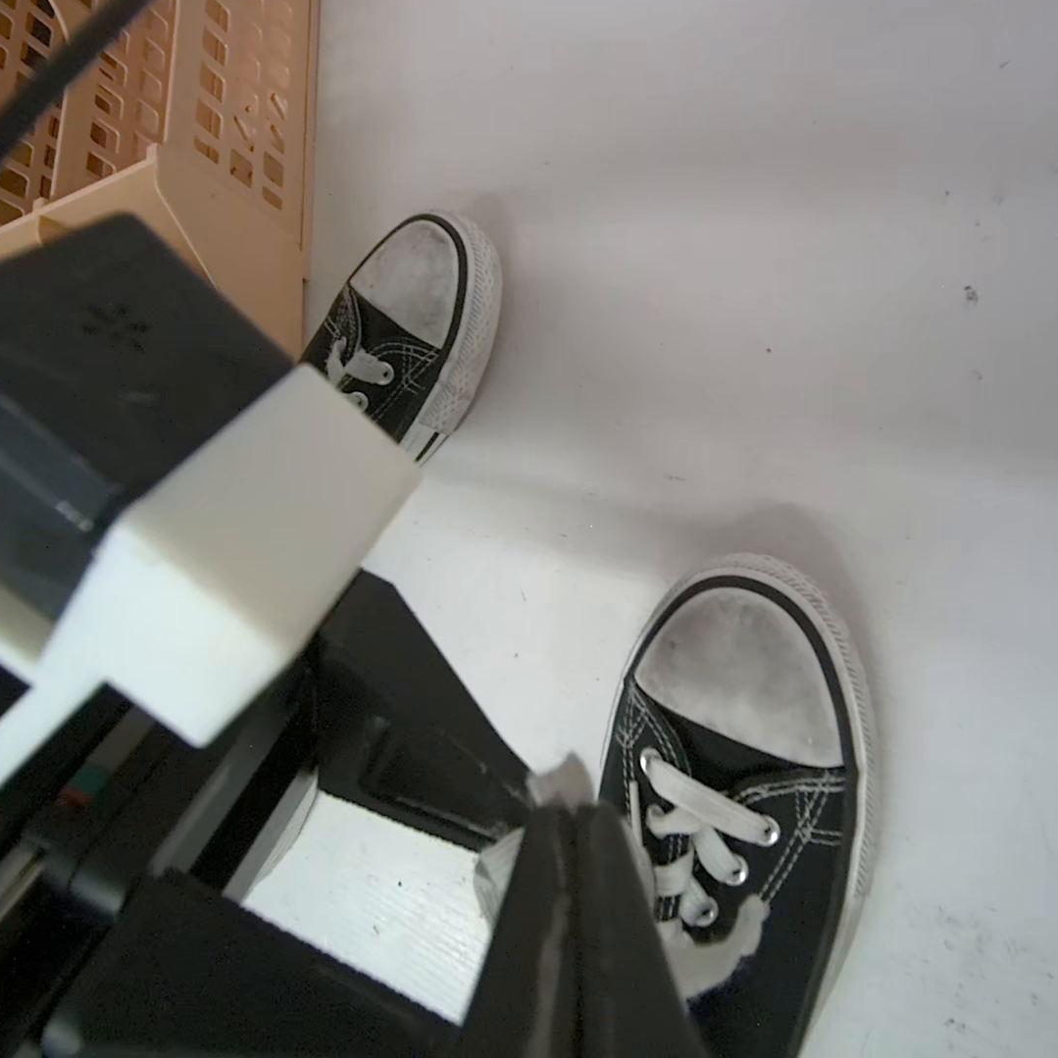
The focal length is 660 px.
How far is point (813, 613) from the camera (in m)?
0.210
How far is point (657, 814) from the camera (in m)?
0.213
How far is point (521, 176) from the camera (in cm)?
33.3
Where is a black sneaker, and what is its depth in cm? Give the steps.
Pixel: (406, 336)
Edge pixels: (357, 268), (482, 373)
Apparent size = sqrt((482 - 357)^2 + (373 - 268)^2) = 163 px
Real size: about 7.6 cm
Distance = focal length * real size / apparent size = 660 * 7.6 / 163 = 30.8 cm
